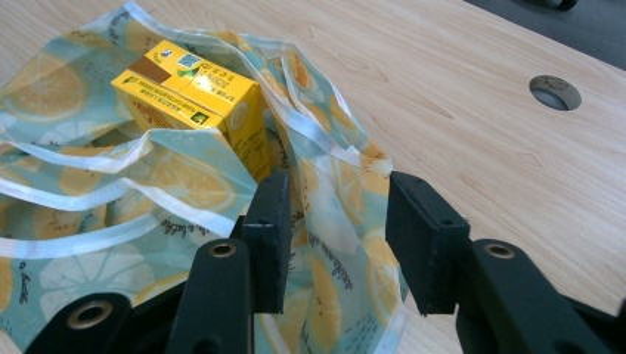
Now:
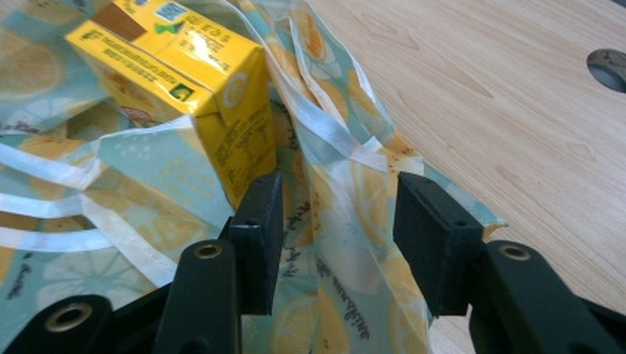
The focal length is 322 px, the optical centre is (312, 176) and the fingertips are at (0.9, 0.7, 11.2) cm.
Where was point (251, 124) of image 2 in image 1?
[250, 144]
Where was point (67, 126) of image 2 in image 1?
[92, 145]
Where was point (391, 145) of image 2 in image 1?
[367, 152]
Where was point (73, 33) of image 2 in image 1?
[116, 78]
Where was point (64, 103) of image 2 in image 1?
[88, 126]
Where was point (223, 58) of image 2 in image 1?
[229, 92]
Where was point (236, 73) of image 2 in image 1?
[240, 102]
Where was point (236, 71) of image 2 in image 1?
[240, 101]
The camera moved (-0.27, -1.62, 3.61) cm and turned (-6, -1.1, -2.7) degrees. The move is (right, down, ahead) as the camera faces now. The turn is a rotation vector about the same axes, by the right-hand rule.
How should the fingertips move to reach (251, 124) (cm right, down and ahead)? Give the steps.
In image 1: (250, 144)
Lens distortion: small
Without the rotation = (250, 144) rotated by (6, 1.1, 2.7) degrees = (258, 107)
Parallax in y = 107 - 124 = -17 px
Pixels from centre = 107 - 176 = -69 px
Depth = (focal length * move down - pixels from centre * move ahead) / parallax = (322 * (-1.62) - (-69) * 3.61) / (-17) = (-521.64 - (-249.09)) / (-17) = -272.55 / (-17) = 16.0 cm
Right of the camera = (x - centre x) * depth / focal length = (251 - 312) * 16.0 / 322 = -3.0 cm
Down from the camera = (y - centre y) * depth / focal length = (124 - 176) * 16.0 / 322 = -2.6 cm
Offset = (right, down, depth) - fingertips = (-3.0, -2.6, 16.0) - (0.9, 0.7, 11.2) = (-3.9, -3.3, 4.8) cm
Would the fingertips close on that exact spot? no
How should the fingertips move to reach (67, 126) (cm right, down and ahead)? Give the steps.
In image 1: (92, 145)
Lens distortion: small
Without the rotation = (92, 145) rotated by (6, 1.1, 2.7) degrees = (100, 101)
Parallax in x = 100 - 67 = 33 px
Pixels from centre = 100 - 312 = -212 px
Depth = (focal length * move right - pixels from centre * move ahead) / parallax = (322 * (-0.27) - (-212) * 3.61) / 33 = (-86.94 - (-765.32)) / 33 = 678.38 / 33 = 20.6 cm
Right of the camera: about -15.9 cm
Down from the camera: about -3.3 cm
Offset = (right, down, depth) - fingertips = (-15.9, -3.3, 20.6) - (0.9, 0.7, 11.2) = (-16.8, -4.0, 9.4) cm
Would the fingertips close on that exact spot? no
